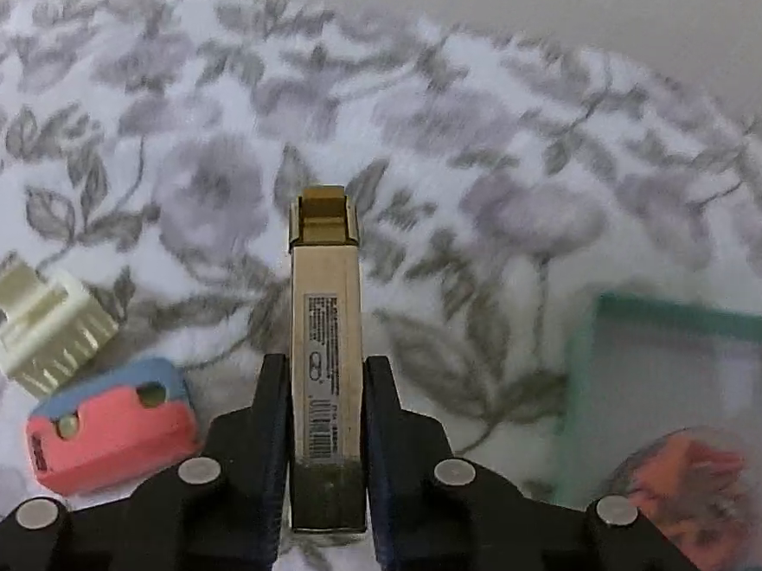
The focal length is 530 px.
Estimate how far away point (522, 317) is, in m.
0.207
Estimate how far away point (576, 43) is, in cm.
31.6
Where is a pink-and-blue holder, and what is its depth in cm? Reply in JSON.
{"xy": [112, 426], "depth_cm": 17.4}
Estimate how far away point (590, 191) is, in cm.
24.2
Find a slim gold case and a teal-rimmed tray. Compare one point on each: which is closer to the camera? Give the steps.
Slim gold case: pixel (325, 356), depth ~ 10.6 cm
Teal-rimmed tray: pixel (752, 322), depth ~ 16.3 cm
Compare the depths: 10.6 < 16.3
Closer: slim gold case
